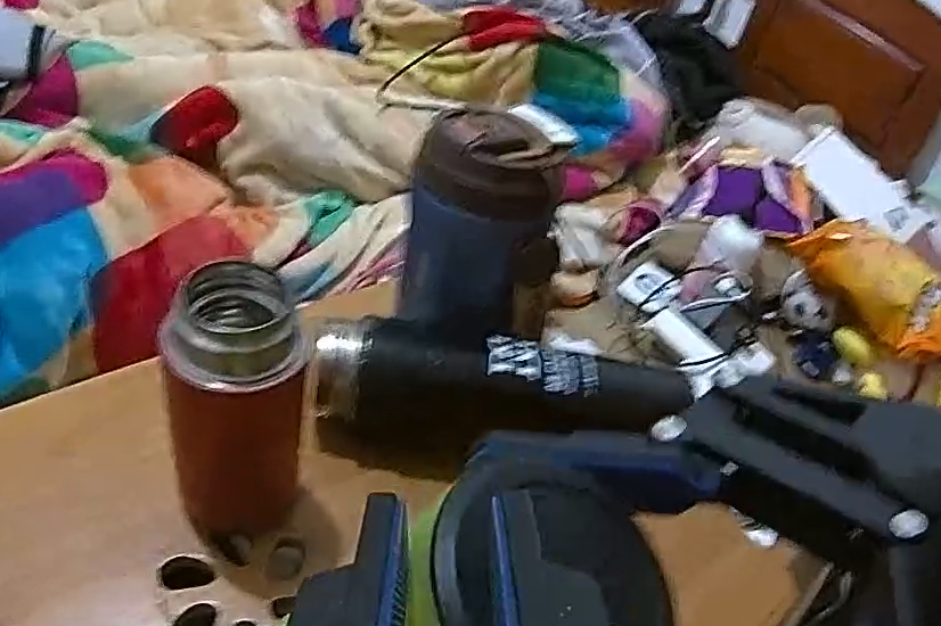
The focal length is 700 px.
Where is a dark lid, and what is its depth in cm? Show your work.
Pixel: (484, 159)
Edges: (424, 140), (561, 185)
Apparent span = sqrt((561 - 424)^2 + (185 - 140)^2) = 144 px
True span ≈ 7.3 cm
Distance from the camera = focal length * true span / apparent span = 700 * 7.3 / 144 = 35.5 cm
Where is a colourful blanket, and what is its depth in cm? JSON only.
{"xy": [72, 273], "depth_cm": 49.9}
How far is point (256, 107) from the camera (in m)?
0.668
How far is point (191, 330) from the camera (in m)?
0.243
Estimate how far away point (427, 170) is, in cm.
35.4
